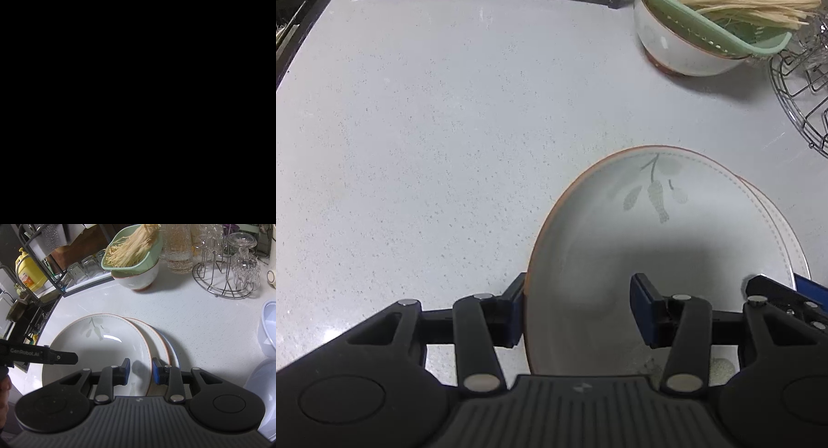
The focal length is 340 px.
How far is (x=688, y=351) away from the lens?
0.07m

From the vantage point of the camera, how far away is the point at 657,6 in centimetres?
20.4

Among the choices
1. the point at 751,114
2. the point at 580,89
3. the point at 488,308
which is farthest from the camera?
the point at 751,114

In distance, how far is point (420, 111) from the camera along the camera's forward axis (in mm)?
232

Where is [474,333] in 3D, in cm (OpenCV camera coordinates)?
(-2.0, 2.8, 8.4)

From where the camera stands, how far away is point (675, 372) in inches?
2.56

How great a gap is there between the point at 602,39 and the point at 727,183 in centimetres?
18.4

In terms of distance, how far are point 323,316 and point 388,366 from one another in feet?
0.54

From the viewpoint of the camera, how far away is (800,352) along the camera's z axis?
6.0cm

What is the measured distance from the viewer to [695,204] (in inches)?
7.61

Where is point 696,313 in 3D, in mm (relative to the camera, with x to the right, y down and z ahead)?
(42, 27, 93)

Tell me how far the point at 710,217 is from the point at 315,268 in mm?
258

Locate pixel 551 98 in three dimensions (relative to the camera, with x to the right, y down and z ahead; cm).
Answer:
(-0.1, -9.6, 25.2)

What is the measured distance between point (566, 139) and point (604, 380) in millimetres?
202

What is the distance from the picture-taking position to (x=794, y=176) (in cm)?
27.4

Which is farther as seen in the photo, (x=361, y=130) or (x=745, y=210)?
(x=361, y=130)

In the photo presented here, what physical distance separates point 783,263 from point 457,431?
20.6 cm

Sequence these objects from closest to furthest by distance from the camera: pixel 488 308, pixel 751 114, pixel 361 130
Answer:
pixel 488 308 → pixel 361 130 → pixel 751 114

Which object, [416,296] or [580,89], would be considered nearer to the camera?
[416,296]

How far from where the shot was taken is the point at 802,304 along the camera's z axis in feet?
0.50

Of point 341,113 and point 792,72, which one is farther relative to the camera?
point 792,72

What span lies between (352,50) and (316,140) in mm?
92

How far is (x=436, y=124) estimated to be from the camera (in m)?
0.23
